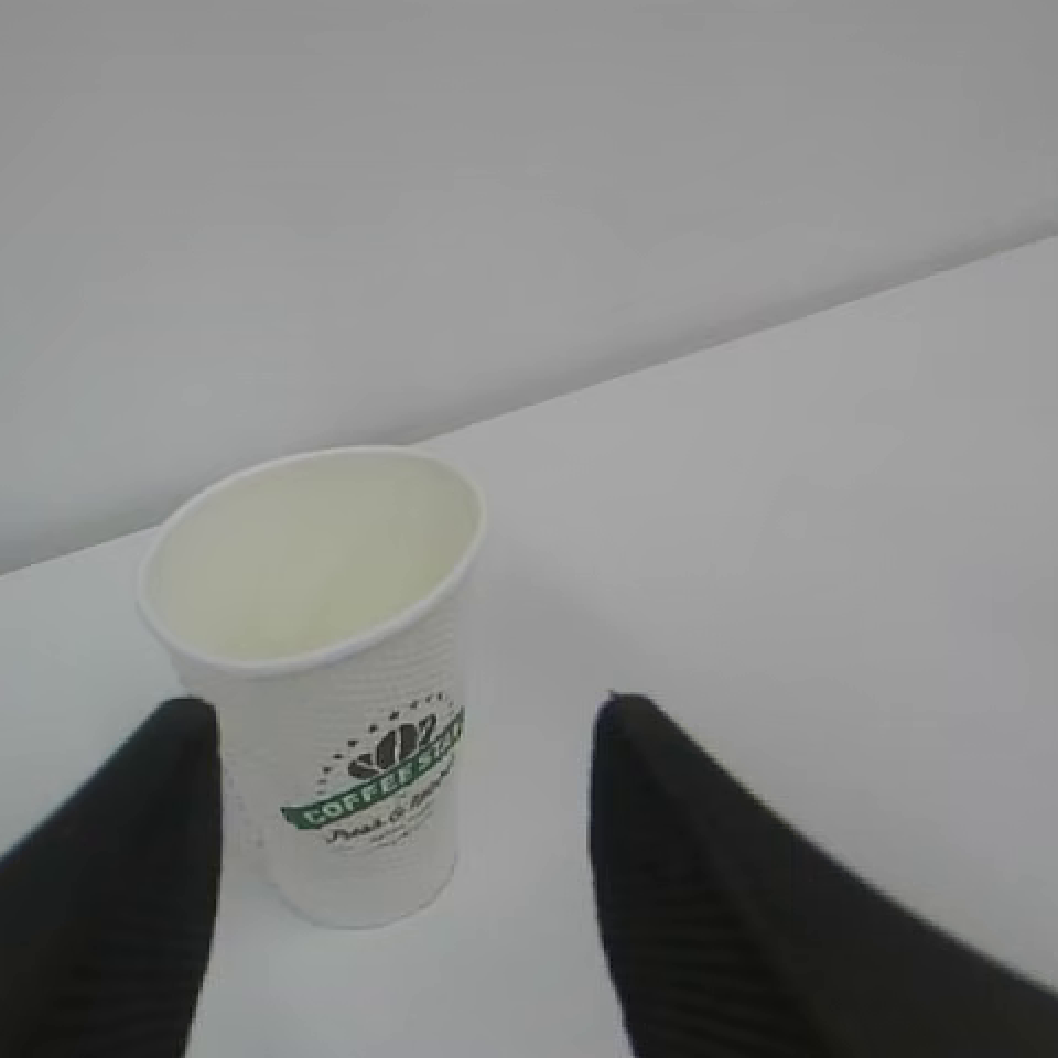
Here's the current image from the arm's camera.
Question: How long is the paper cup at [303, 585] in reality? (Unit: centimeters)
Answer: 12.5

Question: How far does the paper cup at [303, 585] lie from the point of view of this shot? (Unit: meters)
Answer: 0.321

